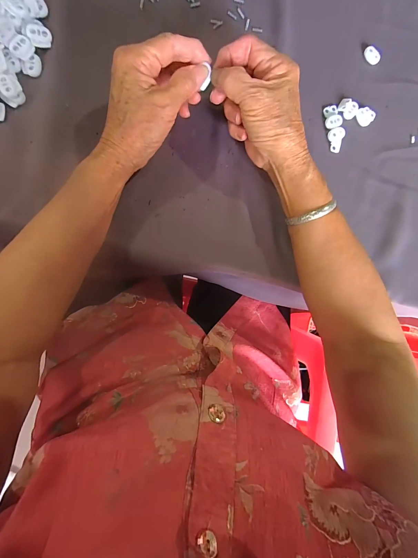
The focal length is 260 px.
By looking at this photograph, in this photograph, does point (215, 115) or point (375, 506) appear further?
point (215, 115)

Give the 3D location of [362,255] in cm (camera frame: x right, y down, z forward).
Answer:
(15.7, -2.4, 27.0)

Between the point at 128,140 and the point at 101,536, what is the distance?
0.889 feet

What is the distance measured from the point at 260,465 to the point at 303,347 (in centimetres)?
28.2

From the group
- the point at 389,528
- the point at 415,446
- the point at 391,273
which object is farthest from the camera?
the point at 391,273

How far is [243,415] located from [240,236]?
19.1cm

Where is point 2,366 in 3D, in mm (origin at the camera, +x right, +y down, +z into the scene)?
(-176, 75, 224)

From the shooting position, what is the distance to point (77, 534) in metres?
0.130

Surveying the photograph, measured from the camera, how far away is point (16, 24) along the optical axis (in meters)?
0.262

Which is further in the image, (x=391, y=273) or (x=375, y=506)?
(x=391, y=273)

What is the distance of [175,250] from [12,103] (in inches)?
8.69

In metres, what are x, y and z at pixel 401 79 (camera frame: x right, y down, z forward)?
(0.254, -0.263, 0.346)

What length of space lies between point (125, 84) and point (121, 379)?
27.3cm

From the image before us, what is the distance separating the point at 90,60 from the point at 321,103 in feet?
0.898

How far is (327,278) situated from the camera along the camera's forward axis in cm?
27.5

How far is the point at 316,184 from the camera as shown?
0.860 feet

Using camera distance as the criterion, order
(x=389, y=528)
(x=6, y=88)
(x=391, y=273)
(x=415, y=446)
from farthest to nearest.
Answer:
(x=391, y=273), (x=6, y=88), (x=415, y=446), (x=389, y=528)

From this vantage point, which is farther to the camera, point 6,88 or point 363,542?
point 6,88

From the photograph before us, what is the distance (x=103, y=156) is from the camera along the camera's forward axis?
0.231 m

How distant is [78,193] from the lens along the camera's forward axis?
23.4cm

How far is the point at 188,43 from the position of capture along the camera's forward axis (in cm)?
23.1

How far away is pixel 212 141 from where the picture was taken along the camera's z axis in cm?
30.4

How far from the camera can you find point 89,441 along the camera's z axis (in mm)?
157
